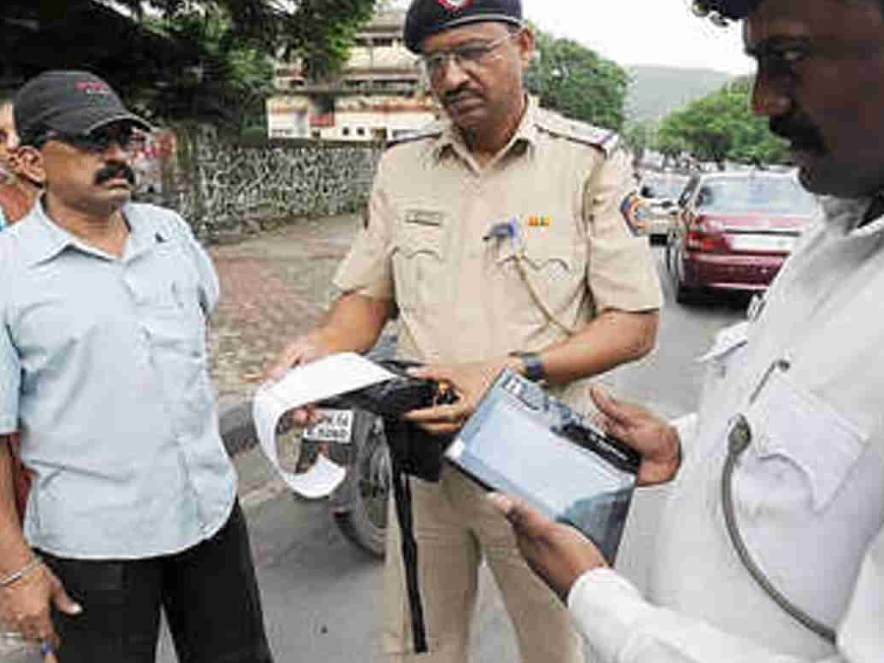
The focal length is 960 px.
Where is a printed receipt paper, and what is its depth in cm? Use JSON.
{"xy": [304, 394], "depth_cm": 131.4}
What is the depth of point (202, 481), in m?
1.660
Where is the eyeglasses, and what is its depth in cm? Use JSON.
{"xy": [99, 141], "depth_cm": 158.7}
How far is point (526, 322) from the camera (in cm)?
159.0
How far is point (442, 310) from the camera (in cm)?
160.3
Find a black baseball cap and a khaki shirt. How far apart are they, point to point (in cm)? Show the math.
Black baseball cap: pixel (69, 106), depth ≈ 156.9 cm
Khaki shirt: pixel (501, 269), depth ≈ 159.4 cm
Gap in the image plane ≈ 75.2 cm
Depth gap = 159.4 − 156.9 = 2.5 cm
Straight-line distance = √(gap in the image plane² + depth gap²) = √(75.2² + 2.5²) = 75.2 cm
